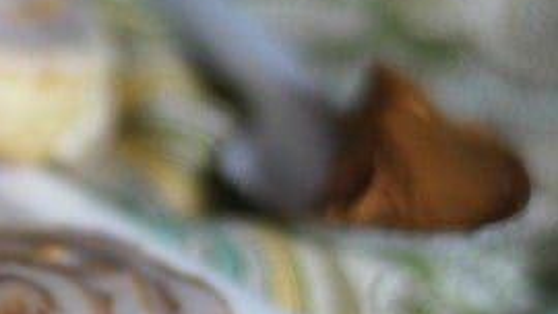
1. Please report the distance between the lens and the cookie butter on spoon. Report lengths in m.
The depth is 0.597 metres.
